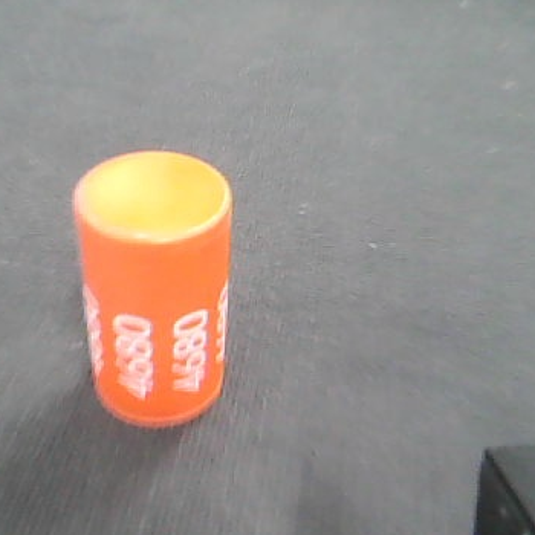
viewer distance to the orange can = 0.199 metres
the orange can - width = 0.041 metres
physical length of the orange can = 0.085 metres
